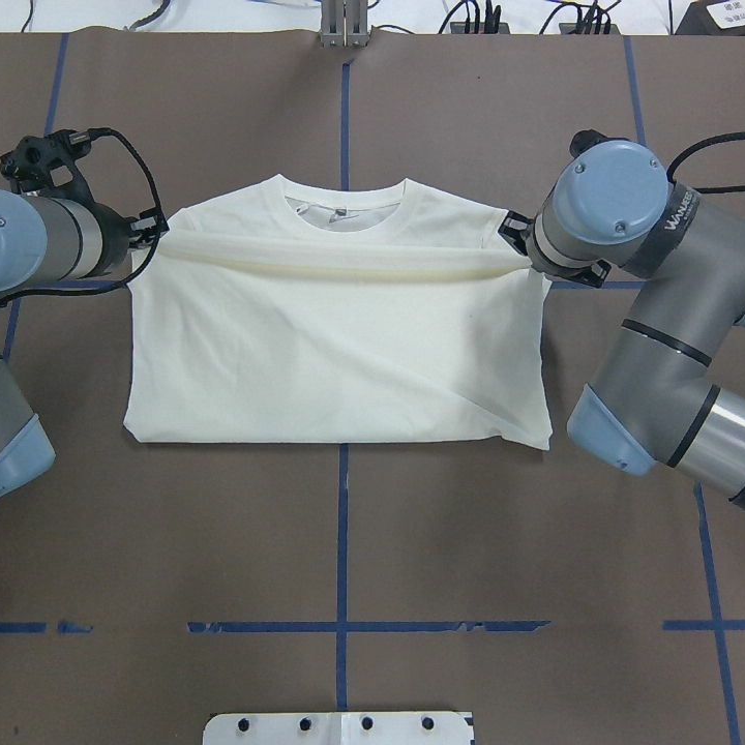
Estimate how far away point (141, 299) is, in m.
0.87
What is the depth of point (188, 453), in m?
0.82
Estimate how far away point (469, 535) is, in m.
0.79
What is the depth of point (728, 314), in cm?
55.6
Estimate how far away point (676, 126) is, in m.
0.99
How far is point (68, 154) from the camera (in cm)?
67.7
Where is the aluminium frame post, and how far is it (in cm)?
(344, 23), 99.2 cm
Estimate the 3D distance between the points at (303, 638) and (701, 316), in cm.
49.7
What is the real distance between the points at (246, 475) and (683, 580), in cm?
48.9
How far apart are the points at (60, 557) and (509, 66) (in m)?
0.86
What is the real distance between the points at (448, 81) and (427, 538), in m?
0.64
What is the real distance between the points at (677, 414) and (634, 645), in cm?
32.6
